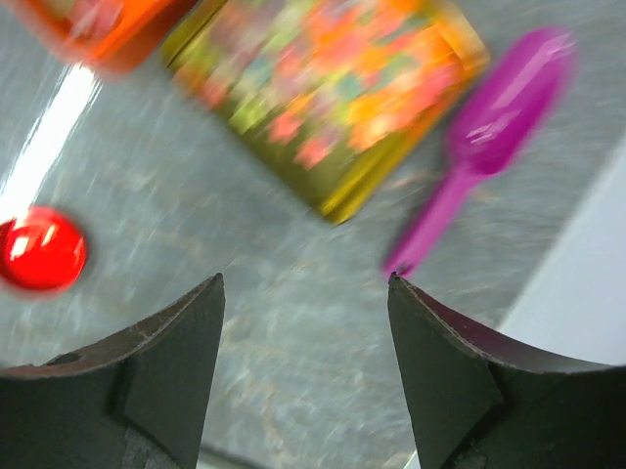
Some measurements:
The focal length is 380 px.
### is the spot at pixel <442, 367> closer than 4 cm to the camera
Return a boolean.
false

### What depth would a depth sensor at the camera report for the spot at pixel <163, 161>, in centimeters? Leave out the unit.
29.4

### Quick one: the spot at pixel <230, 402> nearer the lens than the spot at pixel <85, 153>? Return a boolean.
false

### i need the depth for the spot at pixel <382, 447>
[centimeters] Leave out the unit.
39.0

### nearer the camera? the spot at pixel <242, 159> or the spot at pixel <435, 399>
spot at pixel <435, 399>

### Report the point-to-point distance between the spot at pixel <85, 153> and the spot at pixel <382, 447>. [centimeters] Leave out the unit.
38.4

